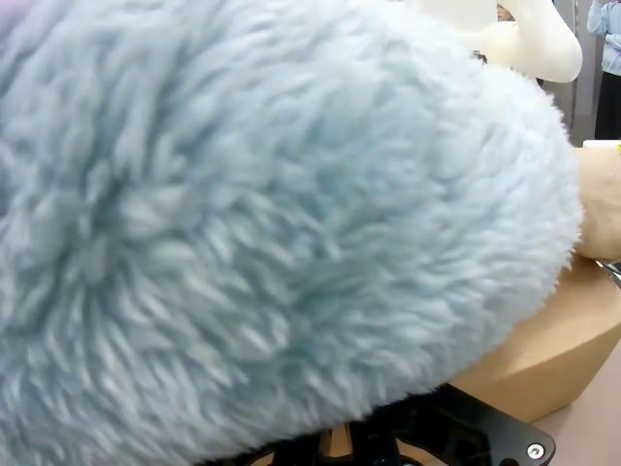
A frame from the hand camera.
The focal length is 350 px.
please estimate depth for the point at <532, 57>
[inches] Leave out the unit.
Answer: 18.9
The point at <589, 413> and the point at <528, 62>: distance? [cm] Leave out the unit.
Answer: 58.1
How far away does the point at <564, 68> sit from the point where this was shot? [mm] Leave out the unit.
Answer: 452
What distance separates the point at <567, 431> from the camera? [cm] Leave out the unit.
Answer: 18.2
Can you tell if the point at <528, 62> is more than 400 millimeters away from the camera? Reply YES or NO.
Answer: YES.
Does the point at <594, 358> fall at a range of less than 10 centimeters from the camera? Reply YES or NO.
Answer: NO.
